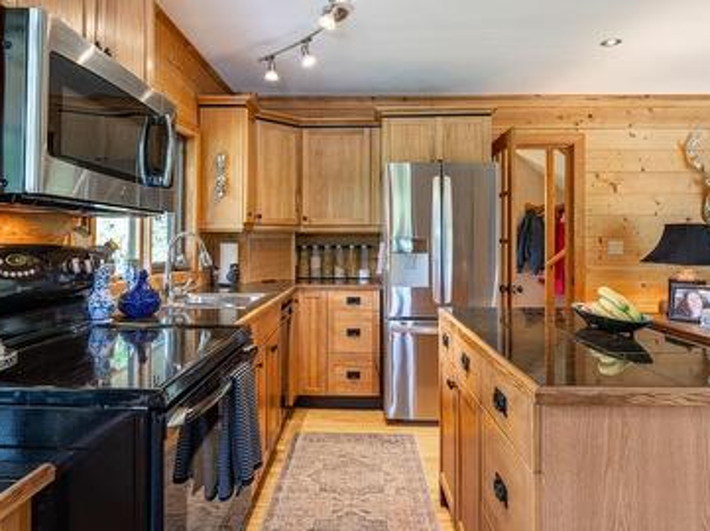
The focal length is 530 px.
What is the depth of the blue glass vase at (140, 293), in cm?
199.2
